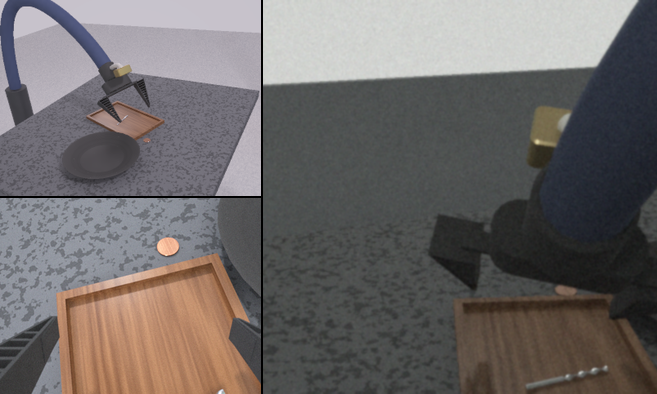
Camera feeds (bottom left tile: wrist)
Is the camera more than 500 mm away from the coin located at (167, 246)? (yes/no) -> No.
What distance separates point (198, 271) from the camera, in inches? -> Around 7.2 in.
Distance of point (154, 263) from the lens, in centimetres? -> Around 19.7 cm.
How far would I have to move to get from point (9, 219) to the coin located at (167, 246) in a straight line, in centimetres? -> Around 19.1 cm.
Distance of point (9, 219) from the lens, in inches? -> Around 9.8 in.
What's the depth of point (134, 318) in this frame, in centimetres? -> Around 17.4 cm.
